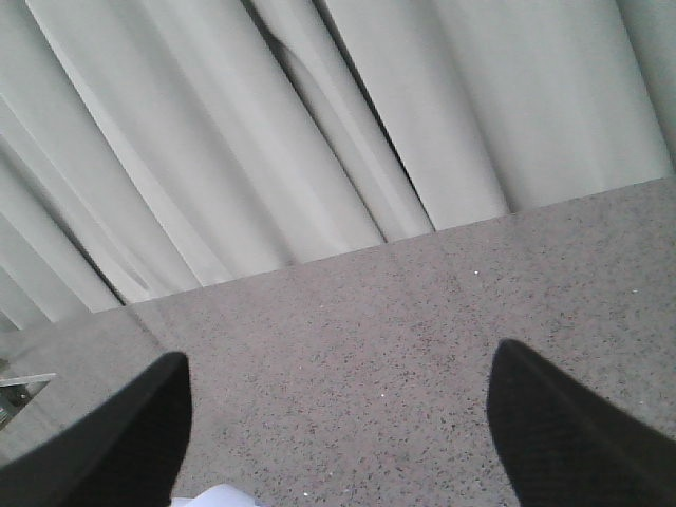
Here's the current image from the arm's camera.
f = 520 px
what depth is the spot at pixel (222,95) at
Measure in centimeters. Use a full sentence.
The distance between the lens and the spot at pixel (222,95) is 67.4 centimeters.

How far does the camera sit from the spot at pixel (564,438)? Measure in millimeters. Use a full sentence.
The distance between the lens and the spot at pixel (564,438) is 82 millimeters.

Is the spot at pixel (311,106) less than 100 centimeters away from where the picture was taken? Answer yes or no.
yes

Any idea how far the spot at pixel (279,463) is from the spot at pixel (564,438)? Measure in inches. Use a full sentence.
The real-world distance between the spot at pixel (279,463) and the spot at pixel (564,438) is approximately 16.1 inches.

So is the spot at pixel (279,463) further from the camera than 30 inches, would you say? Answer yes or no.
no

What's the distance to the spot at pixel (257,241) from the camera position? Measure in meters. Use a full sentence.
From the viewpoint of this photo, the spot at pixel (257,241) is 0.803 meters away.

